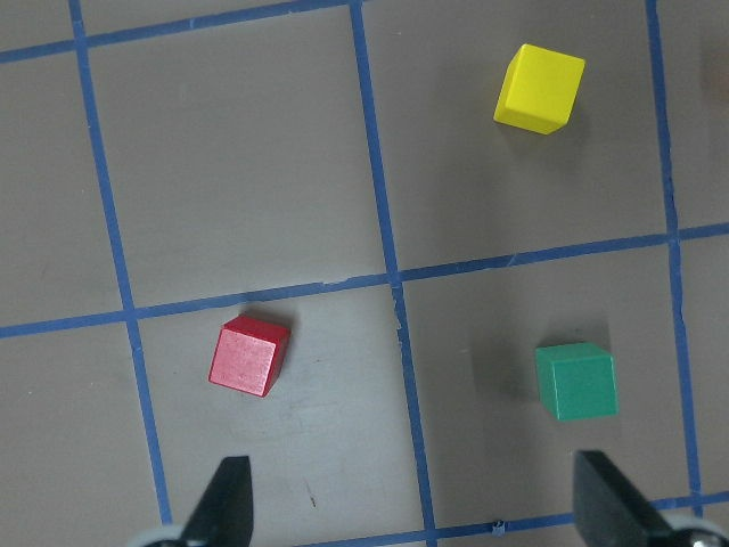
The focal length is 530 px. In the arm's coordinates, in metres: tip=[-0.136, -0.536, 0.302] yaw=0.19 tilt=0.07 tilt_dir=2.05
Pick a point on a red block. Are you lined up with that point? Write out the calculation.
Red block: pixel (252, 344)
Where the gripper would land: (392, 326)
Offset right in the image ≈ -0.111 m
Offset up in the image ≈ -0.005 m
Image right, in the arm's axes = (cos(yaw), sin(yaw)) = (cos(0.19), sin(0.19)) = (0.982, 0.189)
Image up, in the arm's axes = (-sin(yaw), cos(yaw)) = (-0.189, 0.982)
Move = offset right × image right + offset up × image up = -0.111 × (0.982, 0.189) + (-0.005) × (-0.189, 0.982) = (-0.108, -0.026) m
Goal = tip + move = (-0.136, -0.536) + (-0.108, -0.026) = (-0.244, -0.562) m
Length of the move = √((-0.108)² + (-0.026)²) = 0.111 m
Lined up (within 0.02 m)? 0.111 ≥ 0.02, so no
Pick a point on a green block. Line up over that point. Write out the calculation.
Green block: pixel (575, 373)
Where the gripper would land: (392, 326)
Offset right in the image ≈ 0.141 m
Offset up in the image ≈ -0.032 m
Image right, in the arm's axes = (cos(yaw), sin(yaw)) = (cos(0.19), sin(0.19)) = (0.982, 0.189)
Image up, in the arm's axes = (-sin(yaw), cos(yaw)) = (-0.189, 0.982)
Move = offset right × image right + offset up × image up = 0.141 × (0.982, 0.189) + (-0.032) × (-0.189, 0.982) = (0.145, -0.005) m
Goal = tip + move = (-0.136, -0.536) + (0.145, -0.005) = (0.009, -0.541) m
Length of the move = √(0.145² + (-0.005)²) = 0.145 m
Lined up already (within 0.02 m)? 0.145 ≥ 0.02, so no
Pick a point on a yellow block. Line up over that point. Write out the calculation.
Yellow block: pixel (538, 96)
Where the gripper would land: (392, 326)
Offset right in the image ≈ 0.112 m
Offset up in the image ≈ 0.179 m
Image right, in the arm's axes = (cos(yaw), sin(yaw)) = (cos(0.19), sin(0.19)) = (0.982, 0.189)
Image up, in the arm's axes = (-sin(yaw), cos(yaw)) = (-0.189, 0.982)
Move = offset right × image right + offset up × image up = 0.112 × (0.982, 0.189) + 0.179 × (-0.189, 0.982) = (0.076, 0.197) m
Goal = tip + move = (-0.136, -0.536) + (0.076, 0.197) = (-0.060, -0.339) m
Length of the move = √(0.076² + 0.197²) = 0.211 m
Lined up already (within 0.02 m)? 0.211 ≥ 0.02, so no
